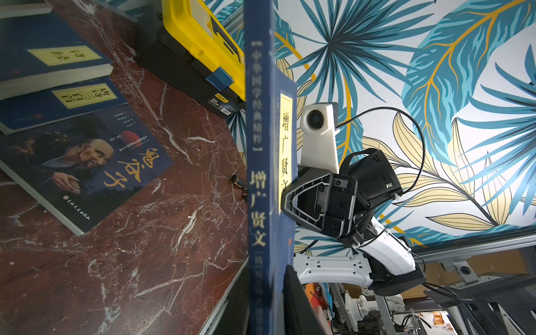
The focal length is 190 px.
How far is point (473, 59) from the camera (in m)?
0.53
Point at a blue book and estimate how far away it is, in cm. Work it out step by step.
Location: (79, 103)
Opposite edges: (56, 87), (64, 119)
Span in the image = sqrt((64 - 56)**2 + (119 - 87)**2) = 33 px
Actual span ~ 5.4 cm
Distance from the camera = focal length * actual span / span in the image = 190 * 5.4 / 33 = 31.1 cm
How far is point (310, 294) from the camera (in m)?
0.85
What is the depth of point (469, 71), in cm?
53.4
